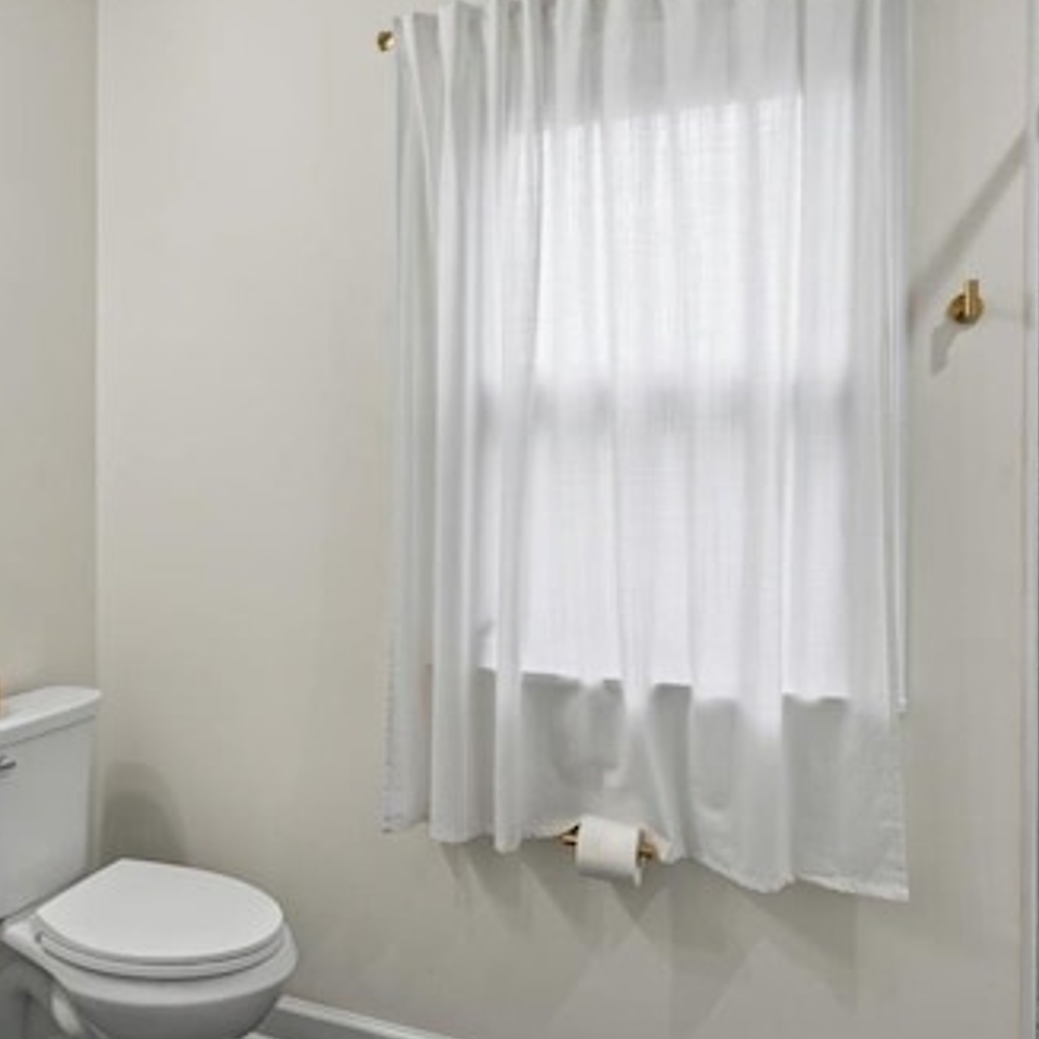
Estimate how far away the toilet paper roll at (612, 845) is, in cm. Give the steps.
Edge pixels: (608, 818), (608, 879)
True size ≈ 10.5 cm
Size in the image = 879 - 818 = 61 px
Focal length ≈ 990 px
Distance = focal length · true size / size in the image = 990 · 10.5 / 61 = 170.4 cm
